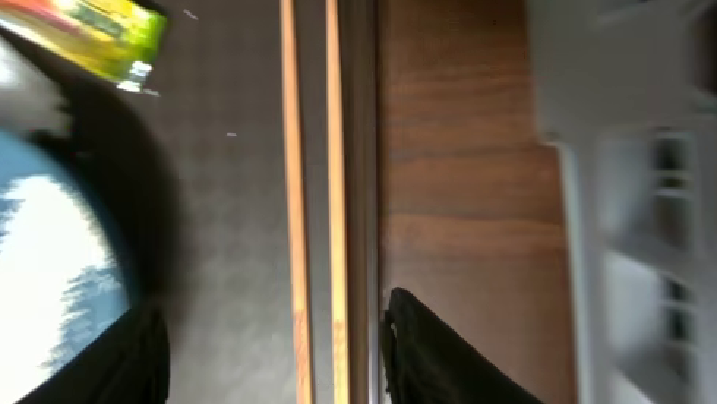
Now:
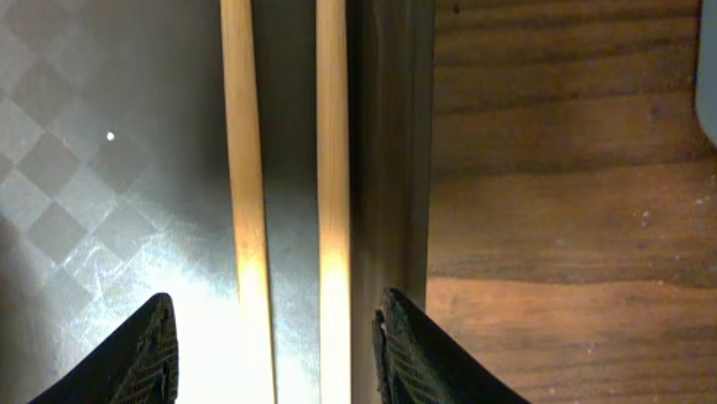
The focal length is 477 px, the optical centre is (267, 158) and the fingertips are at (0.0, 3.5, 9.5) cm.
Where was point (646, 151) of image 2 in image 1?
[510, 145]
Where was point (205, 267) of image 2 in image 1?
[272, 200]
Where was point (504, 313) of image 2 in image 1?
[437, 236]
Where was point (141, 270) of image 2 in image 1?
[242, 202]
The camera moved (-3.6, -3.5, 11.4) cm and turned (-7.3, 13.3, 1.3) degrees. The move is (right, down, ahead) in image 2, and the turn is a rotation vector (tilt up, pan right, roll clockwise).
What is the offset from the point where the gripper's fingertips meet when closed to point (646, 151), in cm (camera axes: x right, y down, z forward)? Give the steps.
Match in image 1: (510, 145)
Lens distortion: small
Corrected for the turn = (510, 145) rotated by (7.3, -13.3, -1.3) degrees = (384, 83)
Parallax in x = 384 − 646 = -262 px
Pixels from centre = 384 − 267 = 117 px
Depth = (focal length × move right − pixels from centre × move ahead) / parallax = (477 × (-3.6) − 117 × 11.4) / (-262) = (-1717.2 − 1333.8) / (-262) = -3051 / (-262) = 11.6 cm
Right of the camera = (x − centre x) × depth / focal length = (646 − 267) × 11.6 / 477 = 9.2 cm
Down from the camera = (y − centre y) × depth / focal length = (151 − 158) × 11.6 / 477 = -0.2 cm
From the fingertips = (right, down, depth) − fingertips = (9.2, -0.2, 11.6) − (0.0, 3.5, 9.5) = (9.2, -3.7, 2.1) cm
If I closed now, would that point be between the fingertips? no
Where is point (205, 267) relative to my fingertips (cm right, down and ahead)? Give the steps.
Match in image 1: (272, 200)
Lens distortion: small
Corrected for the turn = (272, 200) rotated by (7.3, -13.3, -1.3) degrees = (160, 140)
Parallax in y = 140 − 267 = -127 px
Pixels from centre = 140 − 158 = -18 px
Depth = (focal length × move down − pixels from centre × move ahead) / parallax = (477 × (-3.5) − (-18) × 11.4) / (-127) = (-1669.5 − (-205.2)) / (-127) = -1464.3 / (-127) = 11.5 cm
Right of the camera = (x − centre x) × depth / focal length = (205 − 267) × 11.5 / 477 = -1.5 cm
Down from the camera = (y − centre y) × depth / focal length = (267 − 158) × 11.5 / 477 = 2.6 cm
From the fingertips = (right, down, depth) − fingertips = (-1.5, 2.6, 11.5) − (0.0, 3.5, 9.5) = (-1.5, -0.9, 2.0) cm
If I closed now, would that point be between the fingertips? no
